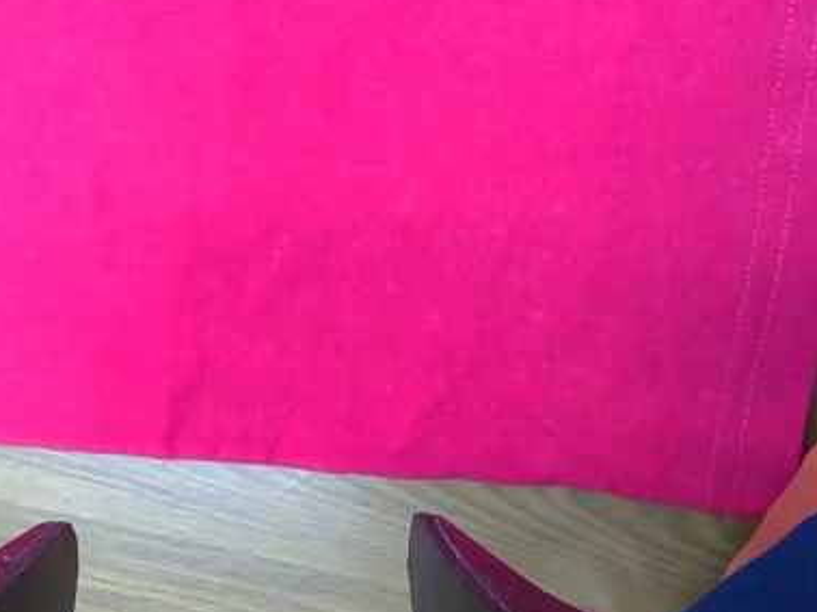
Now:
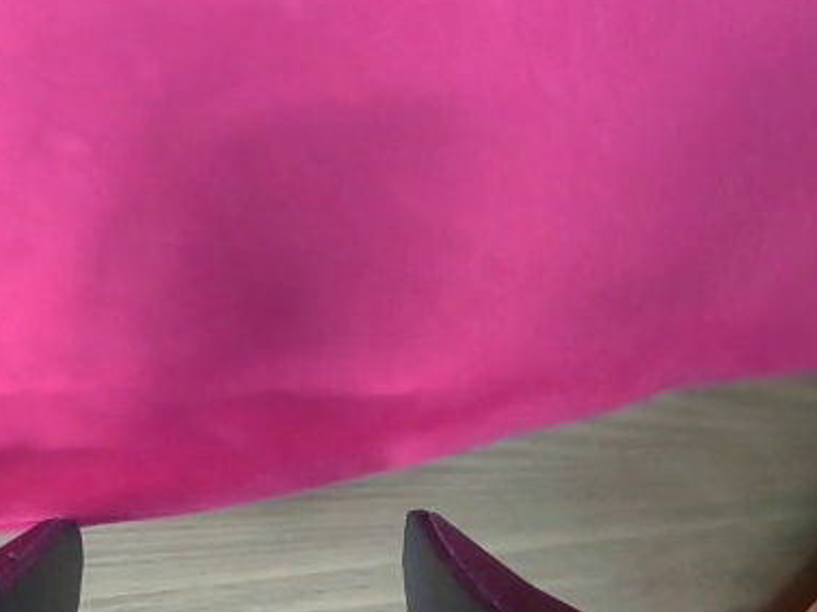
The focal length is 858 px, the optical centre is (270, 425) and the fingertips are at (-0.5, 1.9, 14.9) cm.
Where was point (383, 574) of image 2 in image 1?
[362, 589]
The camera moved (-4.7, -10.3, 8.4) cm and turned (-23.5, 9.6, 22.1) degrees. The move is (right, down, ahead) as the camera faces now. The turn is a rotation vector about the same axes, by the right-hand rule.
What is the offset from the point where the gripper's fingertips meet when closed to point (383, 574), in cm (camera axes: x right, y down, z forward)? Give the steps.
Match in image 1: (362, 589)
Lens distortion: small
Corrected for the turn = (362, 589) rotated by (23.5, -9.6, -22.1) degrees = (206, 221)
Shift in y = 221 - 574 = -353 px
Pixels from centre = 221 - 425 = -204 px
Depth = (focal length * move down - pixels from centre * move ahead) / shift = (858 * (-10.3) - (-204) * 8.4) / (-353) = (-8837.4 - (-1713.6)) / (-353) = -7123.8 / (-353) = 20.2 cm
Right of the camera = (x - centre x) * depth / focal length = (383 - 270) * 20.2 / 858 = 2.7 cm
Down from the camera = (y - centre y) * depth / focal length = (574 - 425) * 20.2 / 858 = 3.5 cm
From the fingertips = (right, down, depth) - fingertips = (2.7, 3.5, 20.2) - (-0.5, 1.9, 14.9) = (3.2, 1.6, 5.3) cm
Is that point where the fingertips would close? no
